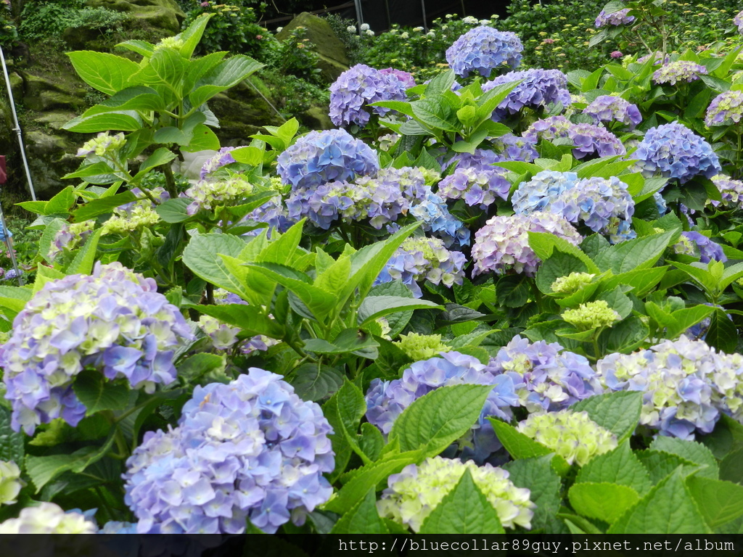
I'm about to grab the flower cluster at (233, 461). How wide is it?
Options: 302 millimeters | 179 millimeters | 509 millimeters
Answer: 179 millimeters
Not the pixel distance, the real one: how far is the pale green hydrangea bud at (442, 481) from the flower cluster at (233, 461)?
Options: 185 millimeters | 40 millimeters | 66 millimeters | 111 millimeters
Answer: 185 millimeters
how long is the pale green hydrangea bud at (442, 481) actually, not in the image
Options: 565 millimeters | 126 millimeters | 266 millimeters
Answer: 126 millimeters
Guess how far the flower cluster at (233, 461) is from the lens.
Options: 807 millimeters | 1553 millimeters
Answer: 807 millimeters
